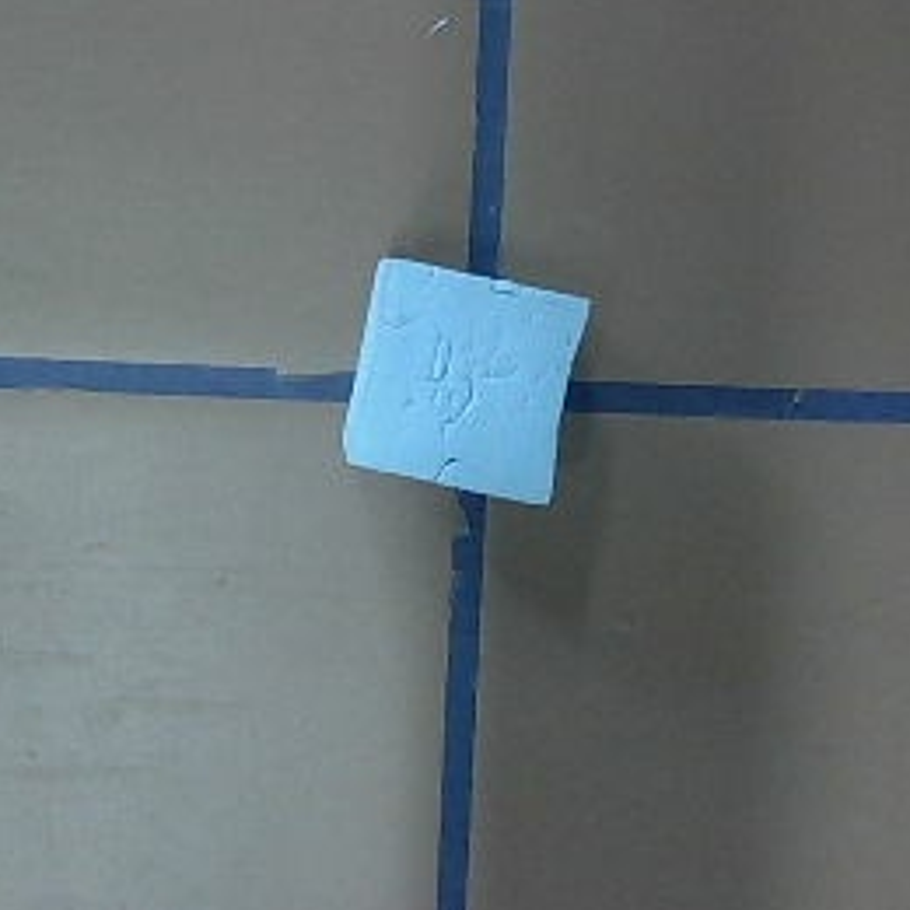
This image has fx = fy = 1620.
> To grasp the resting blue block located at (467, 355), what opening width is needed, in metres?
Around 0.058 m.
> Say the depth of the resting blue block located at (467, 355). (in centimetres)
Around 46.1 cm.
